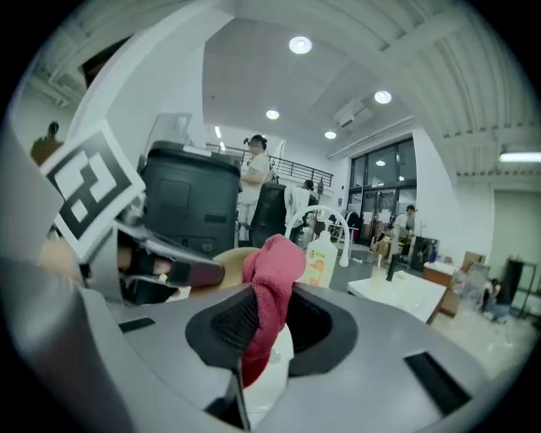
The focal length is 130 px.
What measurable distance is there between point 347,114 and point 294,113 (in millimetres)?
2112

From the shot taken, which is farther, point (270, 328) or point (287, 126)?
point (287, 126)

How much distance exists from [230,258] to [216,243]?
59.8cm

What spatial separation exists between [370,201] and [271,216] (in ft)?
18.051

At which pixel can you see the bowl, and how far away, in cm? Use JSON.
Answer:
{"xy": [226, 259], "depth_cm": 16.6}

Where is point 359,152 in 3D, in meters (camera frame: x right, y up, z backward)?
(4.043, 3.132, -4.917)

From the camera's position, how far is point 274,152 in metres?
5.818

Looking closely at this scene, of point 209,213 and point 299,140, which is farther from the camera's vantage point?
point 299,140

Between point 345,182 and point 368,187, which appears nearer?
point 368,187

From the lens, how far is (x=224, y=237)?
0.722 metres

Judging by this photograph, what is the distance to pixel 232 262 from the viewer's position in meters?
0.166

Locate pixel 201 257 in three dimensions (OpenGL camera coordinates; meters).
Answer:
(-0.079, -0.042, -0.127)

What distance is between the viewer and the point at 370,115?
3.346 meters

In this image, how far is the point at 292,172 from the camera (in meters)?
5.977

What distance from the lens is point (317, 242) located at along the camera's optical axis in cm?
44.8

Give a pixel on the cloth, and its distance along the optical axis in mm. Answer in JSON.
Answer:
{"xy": [273, 275], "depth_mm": 91}

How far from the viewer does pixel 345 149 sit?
17.224 feet

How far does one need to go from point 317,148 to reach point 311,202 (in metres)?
6.555

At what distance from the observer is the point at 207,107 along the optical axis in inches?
156.36
